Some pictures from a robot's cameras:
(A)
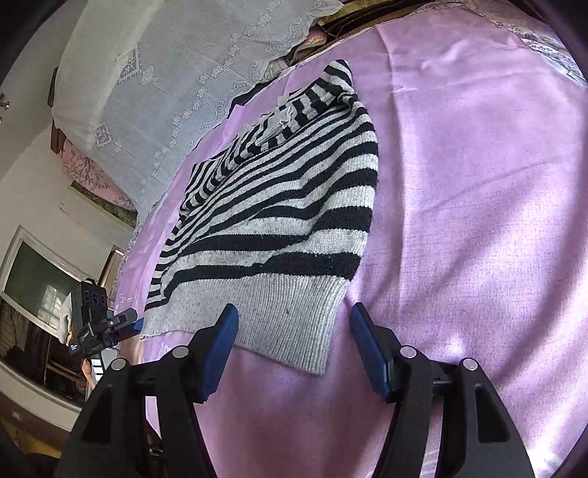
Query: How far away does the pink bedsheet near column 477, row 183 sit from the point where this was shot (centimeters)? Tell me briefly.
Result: 8.6 cm or so.
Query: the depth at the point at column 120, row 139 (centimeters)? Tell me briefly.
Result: 78.4 cm from the camera.
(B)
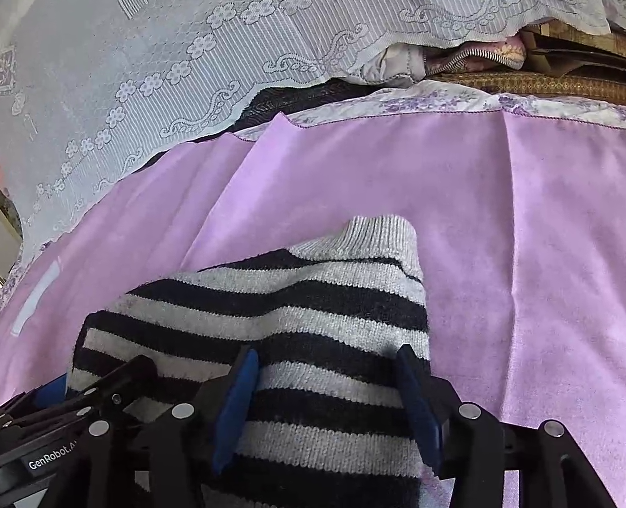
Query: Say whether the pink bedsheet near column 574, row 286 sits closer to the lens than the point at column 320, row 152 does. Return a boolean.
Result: True
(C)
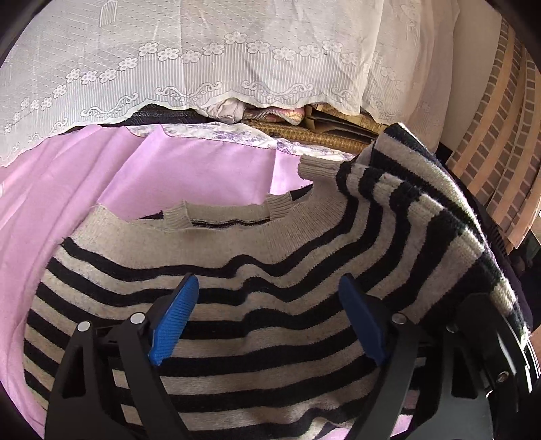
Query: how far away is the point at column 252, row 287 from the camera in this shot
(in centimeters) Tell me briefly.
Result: 15.7 cm or so.
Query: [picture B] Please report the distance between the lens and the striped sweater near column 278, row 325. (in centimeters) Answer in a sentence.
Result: The striped sweater near column 278, row 325 sits about 11.5 cm away.
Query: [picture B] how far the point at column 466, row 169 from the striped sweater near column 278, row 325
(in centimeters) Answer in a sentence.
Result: My estimate is 17.3 cm.
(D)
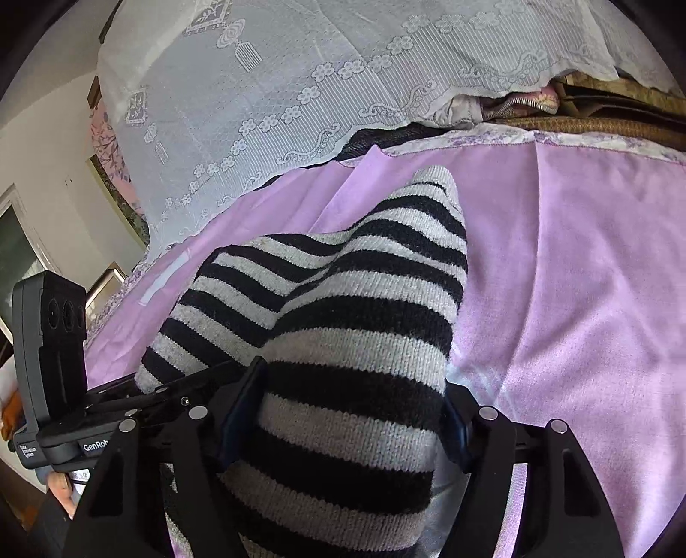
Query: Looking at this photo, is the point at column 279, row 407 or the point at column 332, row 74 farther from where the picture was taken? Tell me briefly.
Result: Probably the point at column 332, row 74.
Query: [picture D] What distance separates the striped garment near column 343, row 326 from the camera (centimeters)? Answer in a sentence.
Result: I'd say 9.4 cm.
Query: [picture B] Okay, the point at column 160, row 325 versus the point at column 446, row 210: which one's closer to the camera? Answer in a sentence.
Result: The point at column 160, row 325 sits closer.
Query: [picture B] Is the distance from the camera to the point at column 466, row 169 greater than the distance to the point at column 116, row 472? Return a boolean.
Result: True
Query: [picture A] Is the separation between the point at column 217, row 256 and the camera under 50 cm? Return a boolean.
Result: True
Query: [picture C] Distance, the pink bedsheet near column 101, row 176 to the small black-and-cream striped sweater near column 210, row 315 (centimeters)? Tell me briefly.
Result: About 27.9 cm apart.
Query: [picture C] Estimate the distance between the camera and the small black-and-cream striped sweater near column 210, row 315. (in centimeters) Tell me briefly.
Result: 13.6 cm from the camera.
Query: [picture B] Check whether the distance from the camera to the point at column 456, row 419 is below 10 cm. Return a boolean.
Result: True
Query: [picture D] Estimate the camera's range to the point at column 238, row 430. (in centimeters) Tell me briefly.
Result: Looks like 7.6 cm.
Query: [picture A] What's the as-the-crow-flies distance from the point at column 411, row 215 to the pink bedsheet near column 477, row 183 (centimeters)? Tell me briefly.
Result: Best guess: 4.4 cm.
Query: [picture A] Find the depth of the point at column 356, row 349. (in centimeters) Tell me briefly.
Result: Close to 9.7 cm.
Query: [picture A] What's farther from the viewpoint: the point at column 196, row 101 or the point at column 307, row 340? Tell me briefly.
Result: the point at column 196, row 101
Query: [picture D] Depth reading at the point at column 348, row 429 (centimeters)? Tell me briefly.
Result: Looks like 7.3 cm.
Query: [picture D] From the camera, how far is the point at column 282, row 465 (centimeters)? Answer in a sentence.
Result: Its depth is about 7.2 cm.
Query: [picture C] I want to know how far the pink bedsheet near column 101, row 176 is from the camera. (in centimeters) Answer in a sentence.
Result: It's 24.2 cm away.
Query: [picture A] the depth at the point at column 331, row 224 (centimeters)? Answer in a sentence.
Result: The depth is 13.1 cm.
